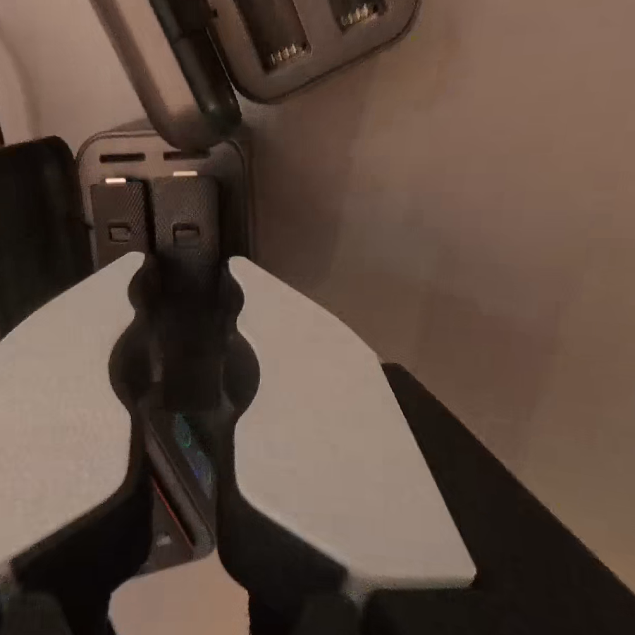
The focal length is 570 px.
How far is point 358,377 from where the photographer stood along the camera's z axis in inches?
3.76

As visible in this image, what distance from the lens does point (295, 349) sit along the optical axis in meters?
0.10

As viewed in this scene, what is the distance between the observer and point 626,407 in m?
0.25

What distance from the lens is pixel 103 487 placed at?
0.07 m

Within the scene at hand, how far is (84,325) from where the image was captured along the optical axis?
9.4 centimetres

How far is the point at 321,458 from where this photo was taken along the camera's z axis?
0.261 ft

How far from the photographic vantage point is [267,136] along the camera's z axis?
19.4 centimetres
